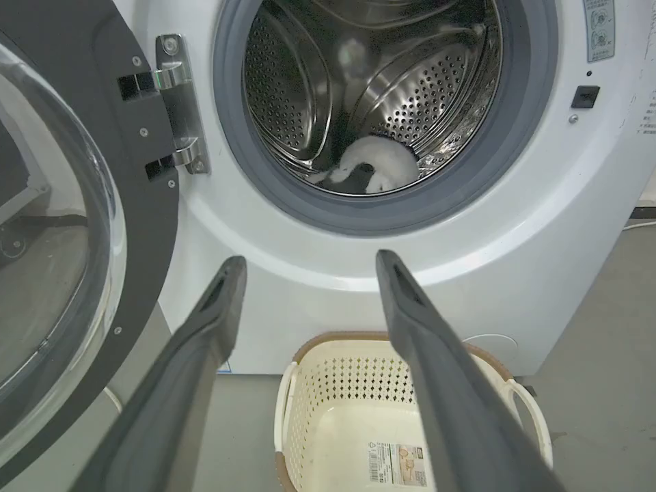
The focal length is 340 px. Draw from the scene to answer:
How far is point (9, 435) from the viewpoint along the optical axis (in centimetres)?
19.3

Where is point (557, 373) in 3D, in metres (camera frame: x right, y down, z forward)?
(0.418, 0.233, 0.624)

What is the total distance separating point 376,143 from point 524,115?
0.956 feet

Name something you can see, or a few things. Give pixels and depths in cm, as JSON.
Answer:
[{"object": "basket", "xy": [325, 404], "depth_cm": 55.5}, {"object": "plush laundry", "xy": [374, 171], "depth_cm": 56.0}]

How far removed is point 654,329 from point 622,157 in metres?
0.568

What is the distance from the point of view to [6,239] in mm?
229

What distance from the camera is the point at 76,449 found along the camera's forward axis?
0.508m

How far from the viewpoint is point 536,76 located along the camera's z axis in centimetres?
32.2

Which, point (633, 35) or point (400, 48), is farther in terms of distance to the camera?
point (400, 48)

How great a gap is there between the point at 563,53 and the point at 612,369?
1.961 ft

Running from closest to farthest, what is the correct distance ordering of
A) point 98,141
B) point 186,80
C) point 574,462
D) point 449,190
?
1. point 98,141
2. point 186,80
3. point 449,190
4. point 574,462

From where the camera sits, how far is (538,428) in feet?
1.238

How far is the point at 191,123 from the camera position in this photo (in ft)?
1.128

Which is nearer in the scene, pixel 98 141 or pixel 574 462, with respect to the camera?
pixel 98 141

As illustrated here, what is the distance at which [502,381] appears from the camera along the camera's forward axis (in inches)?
17.54

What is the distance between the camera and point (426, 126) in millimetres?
701

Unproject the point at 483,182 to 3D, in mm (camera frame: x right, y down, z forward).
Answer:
(178, -73, 389)

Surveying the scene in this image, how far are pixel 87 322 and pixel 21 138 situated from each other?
0.137 m
